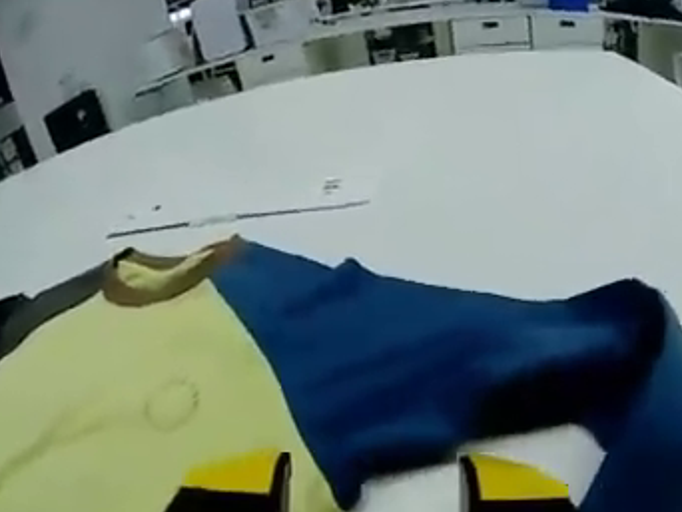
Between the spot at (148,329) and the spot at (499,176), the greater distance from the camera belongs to the spot at (499,176).
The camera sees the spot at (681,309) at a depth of 17 cm.
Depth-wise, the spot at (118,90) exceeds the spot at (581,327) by 214 cm.
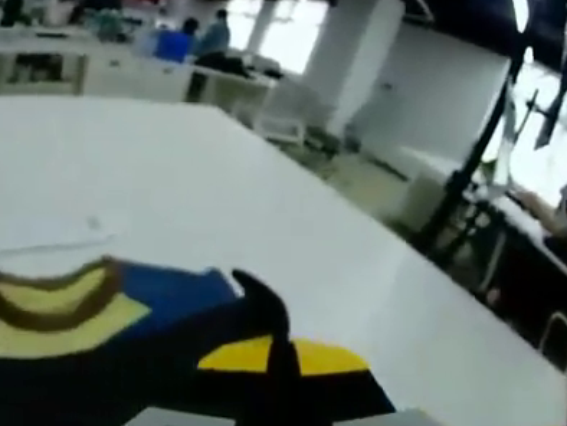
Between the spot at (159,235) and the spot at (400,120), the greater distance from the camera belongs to the spot at (400,120).
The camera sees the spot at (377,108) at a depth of 444 cm.
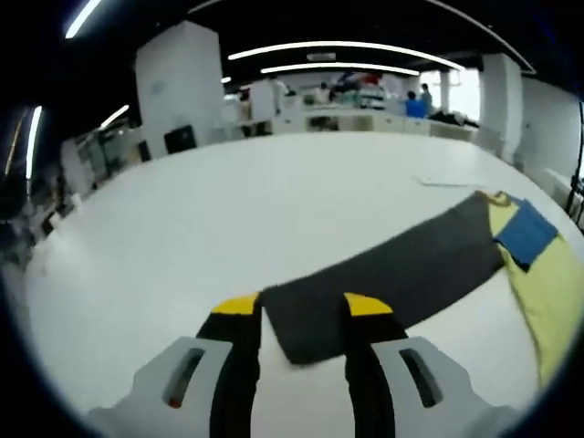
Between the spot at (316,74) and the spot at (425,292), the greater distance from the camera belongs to the spot at (316,74).
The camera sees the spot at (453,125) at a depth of 173 cm.
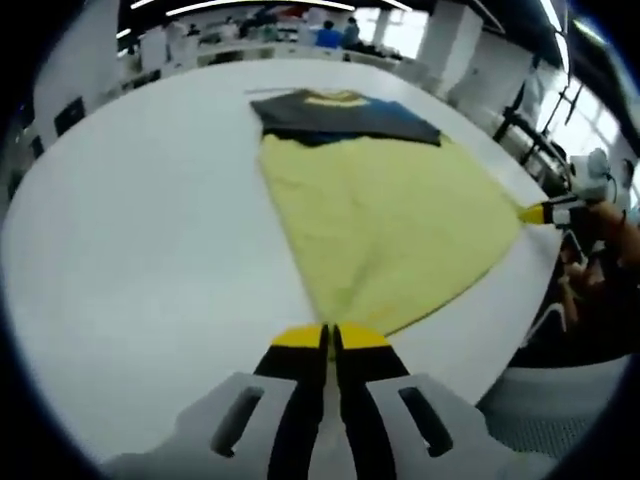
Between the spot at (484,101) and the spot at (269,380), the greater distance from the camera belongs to the spot at (484,101).
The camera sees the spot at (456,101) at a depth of 278 cm.
